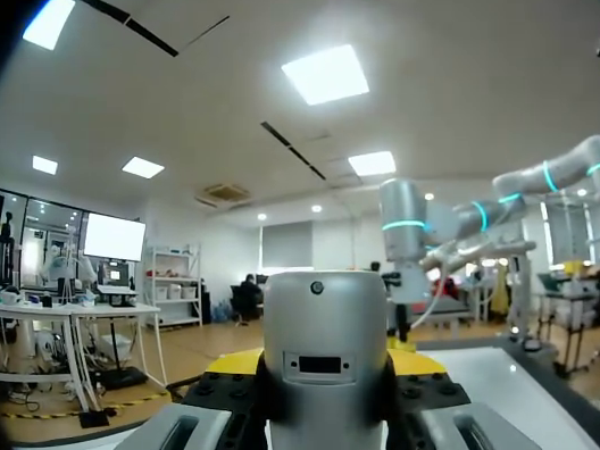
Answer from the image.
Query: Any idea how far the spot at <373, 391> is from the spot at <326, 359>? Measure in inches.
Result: 0.9
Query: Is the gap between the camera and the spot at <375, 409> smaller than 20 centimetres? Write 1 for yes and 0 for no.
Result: 1
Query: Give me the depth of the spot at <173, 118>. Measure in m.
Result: 2.234
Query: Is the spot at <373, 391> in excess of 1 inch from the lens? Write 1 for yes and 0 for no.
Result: 1
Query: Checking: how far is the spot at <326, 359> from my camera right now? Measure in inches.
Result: 2.8
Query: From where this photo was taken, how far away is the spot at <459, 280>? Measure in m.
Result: 3.921
